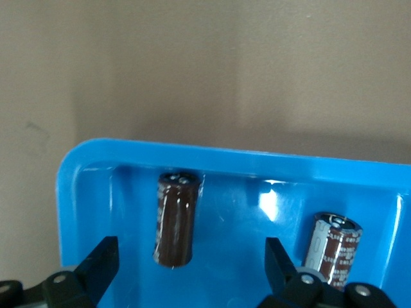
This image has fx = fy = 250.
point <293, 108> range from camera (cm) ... 16.9
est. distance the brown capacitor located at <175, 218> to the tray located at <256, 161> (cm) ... 6.3
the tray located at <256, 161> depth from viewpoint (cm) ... 14.6
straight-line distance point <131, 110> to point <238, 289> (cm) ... 16.4
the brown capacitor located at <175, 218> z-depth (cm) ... 15.7
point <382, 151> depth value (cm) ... 17.0
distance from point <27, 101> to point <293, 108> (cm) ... 19.6
